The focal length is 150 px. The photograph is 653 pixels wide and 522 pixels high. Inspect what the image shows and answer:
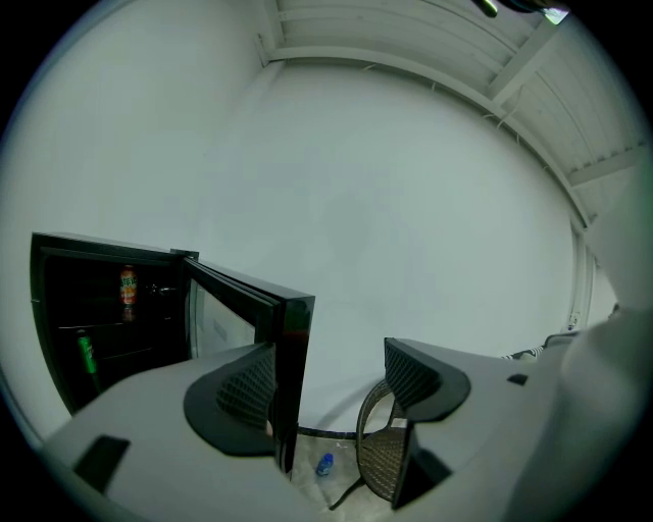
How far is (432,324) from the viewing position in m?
0.659

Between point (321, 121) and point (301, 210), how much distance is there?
57.3 centimetres

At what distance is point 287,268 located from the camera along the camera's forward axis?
0.669m

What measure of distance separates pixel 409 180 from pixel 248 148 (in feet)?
2.932

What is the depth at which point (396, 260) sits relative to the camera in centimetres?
67.1

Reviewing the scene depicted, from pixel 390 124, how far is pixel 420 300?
1.005m

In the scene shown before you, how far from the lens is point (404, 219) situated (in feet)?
2.225

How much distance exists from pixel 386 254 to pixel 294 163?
2.077 ft

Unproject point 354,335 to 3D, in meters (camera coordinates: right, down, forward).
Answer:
(0.117, 0.337, 0.656)

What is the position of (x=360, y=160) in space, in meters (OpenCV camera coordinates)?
(0.161, -0.517, 0.689)

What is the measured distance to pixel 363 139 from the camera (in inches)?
27.31

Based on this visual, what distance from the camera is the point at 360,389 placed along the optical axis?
2.096 feet

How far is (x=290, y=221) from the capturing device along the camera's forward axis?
2.220ft

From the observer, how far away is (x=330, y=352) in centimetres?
65.0

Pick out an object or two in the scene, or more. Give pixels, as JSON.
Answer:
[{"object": "bottle", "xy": [129, 290]}, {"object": "green can", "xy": [88, 353]}]
